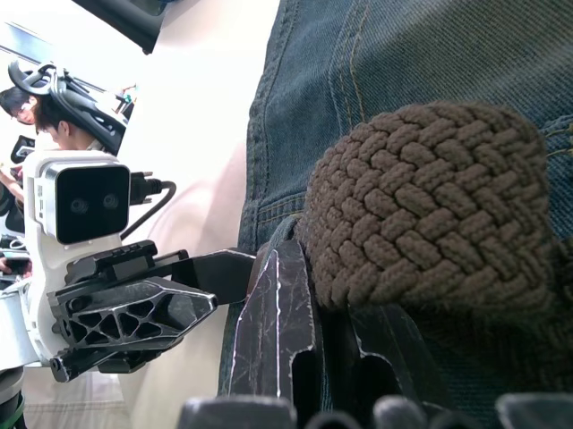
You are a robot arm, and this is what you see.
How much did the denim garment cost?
I can't tell its price from a photo.
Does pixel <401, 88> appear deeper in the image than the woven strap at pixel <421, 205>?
Yes.
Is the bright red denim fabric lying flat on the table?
The denim is blue, not red.
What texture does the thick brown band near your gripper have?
It has a chunky braided weave of interlaced cords.
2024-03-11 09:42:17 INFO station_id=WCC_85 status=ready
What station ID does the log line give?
WCC_85
